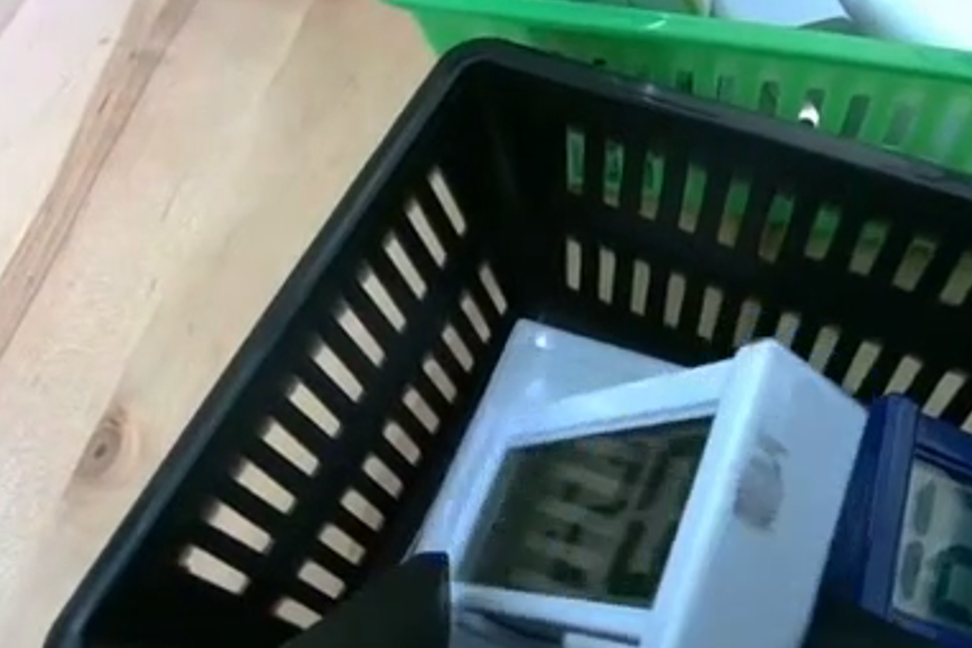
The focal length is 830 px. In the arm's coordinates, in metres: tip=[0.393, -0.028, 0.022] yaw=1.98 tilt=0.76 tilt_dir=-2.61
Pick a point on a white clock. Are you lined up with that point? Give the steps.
White clock: pixel (633, 534)
Spot straight below the gripper: (588, 580)
Offset right in the picture ≈ 0.005 m
Offset up in the picture ≈ -0.001 m
Picture right, in the arm's axes = (cos(yaw), sin(yaw)) = (cos(1.98), sin(1.98)) = (-0.398, 0.917)
Picture up, in the arm's axes = (-sin(yaw), cos(yaw)) = (-0.917, -0.398)
Move = offset right * picture right + offset up * picture up = 0.005 * (-0.398, 0.917) + (-0.001) * (-0.917, -0.398) = (-0.001, 0.005) m
New position = tip + move = (0.393, -0.028) + (-0.001, 0.005) = (0.392, -0.023) m
Length of the move = sqrt((-0.001)^2 + 0.005^2) = 0.005 m
Lined up (within 0.02 m)? 0.005 < 0.02, so yes
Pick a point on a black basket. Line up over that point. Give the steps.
Black basket: pixel (575, 200)
Spot straight below the gripper: (588, 580)
Offset right in the picture ≈ 0.000 m
Offset up in the picture ≈ 0.068 m
Picture right, in the arm's axes = (cos(yaw), sin(yaw)) = (cos(1.98), sin(1.98)) = (-0.398, 0.917)
Picture up, in the arm's axes = (-sin(yaw), cos(yaw)) = (-0.917, -0.398)
Move = offset right * picture right + offset up * picture up = 0.000 * (-0.398, 0.917) + 0.068 * (-0.917, -0.398) = (-0.062, -0.027) m
New position = tip + move = (0.393, -0.028) + (-0.062, -0.027) = (0.331, -0.055) m
Length of the move = sqrt((-0.062)^2 + (-0.027)^2) = 0.068 m
Lined up before moving (within 0.02 m)? 0.068 >= 0.02, so no
